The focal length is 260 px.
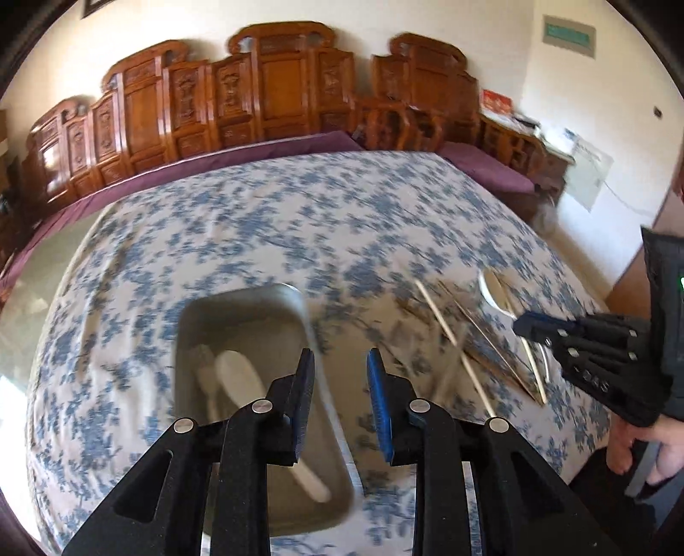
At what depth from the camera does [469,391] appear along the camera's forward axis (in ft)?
0.757

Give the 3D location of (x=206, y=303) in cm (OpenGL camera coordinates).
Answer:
(-12.9, -1.2, -22.9)

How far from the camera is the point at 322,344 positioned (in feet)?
0.864

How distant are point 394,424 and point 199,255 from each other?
36.1cm

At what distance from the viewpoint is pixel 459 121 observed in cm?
121.9

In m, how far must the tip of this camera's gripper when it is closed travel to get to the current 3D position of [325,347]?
0.133

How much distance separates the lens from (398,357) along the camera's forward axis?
0.842 feet

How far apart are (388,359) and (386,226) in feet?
0.761

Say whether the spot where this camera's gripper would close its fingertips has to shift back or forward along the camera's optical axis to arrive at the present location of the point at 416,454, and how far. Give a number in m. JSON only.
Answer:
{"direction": "back", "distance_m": 0.068}

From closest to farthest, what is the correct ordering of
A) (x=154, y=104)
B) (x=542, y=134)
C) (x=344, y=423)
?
(x=344, y=423) → (x=154, y=104) → (x=542, y=134)

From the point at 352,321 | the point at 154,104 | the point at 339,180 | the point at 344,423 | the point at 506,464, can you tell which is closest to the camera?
the point at 506,464

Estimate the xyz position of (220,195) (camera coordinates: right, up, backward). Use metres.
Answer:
(-0.245, 0.193, -0.469)

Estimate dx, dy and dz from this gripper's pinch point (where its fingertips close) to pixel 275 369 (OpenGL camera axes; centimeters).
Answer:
(-6.3, -4.1, -10.8)

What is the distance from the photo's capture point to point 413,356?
0.848ft

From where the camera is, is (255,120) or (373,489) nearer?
(373,489)

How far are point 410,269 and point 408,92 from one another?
51.03 inches

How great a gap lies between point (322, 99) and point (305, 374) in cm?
133.0

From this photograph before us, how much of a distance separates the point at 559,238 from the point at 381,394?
6.547 feet

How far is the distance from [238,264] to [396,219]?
0.853 ft

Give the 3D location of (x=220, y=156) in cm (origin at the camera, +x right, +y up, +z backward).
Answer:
(-52.2, 58.1, -94.2)

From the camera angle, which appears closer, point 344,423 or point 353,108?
point 344,423

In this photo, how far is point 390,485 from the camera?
172mm

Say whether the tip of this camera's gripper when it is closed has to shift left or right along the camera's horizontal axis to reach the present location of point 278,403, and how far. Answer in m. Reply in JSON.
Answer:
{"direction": "left", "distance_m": 0.022}

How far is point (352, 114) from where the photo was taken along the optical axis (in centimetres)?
108.4

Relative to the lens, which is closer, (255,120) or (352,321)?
(352,321)

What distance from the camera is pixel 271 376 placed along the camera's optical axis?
234mm

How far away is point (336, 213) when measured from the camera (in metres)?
0.427
